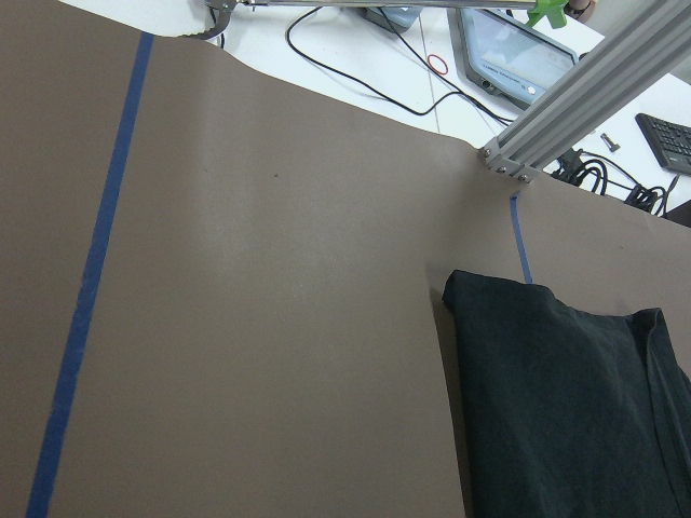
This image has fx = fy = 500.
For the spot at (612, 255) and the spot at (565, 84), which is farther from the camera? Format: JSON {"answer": "spot at (612, 255)"}
